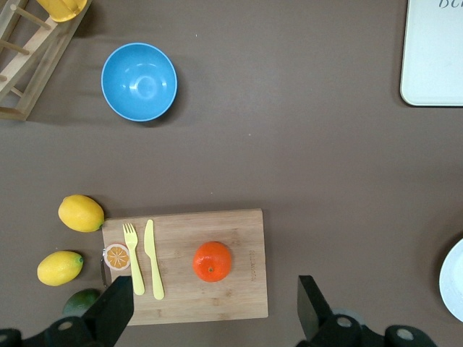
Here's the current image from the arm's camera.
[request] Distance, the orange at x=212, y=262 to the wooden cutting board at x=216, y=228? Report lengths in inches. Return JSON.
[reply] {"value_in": 2.9}
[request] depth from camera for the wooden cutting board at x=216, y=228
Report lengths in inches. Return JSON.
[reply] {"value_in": 22.4}
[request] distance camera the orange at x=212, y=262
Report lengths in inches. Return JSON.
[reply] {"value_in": 20.4}
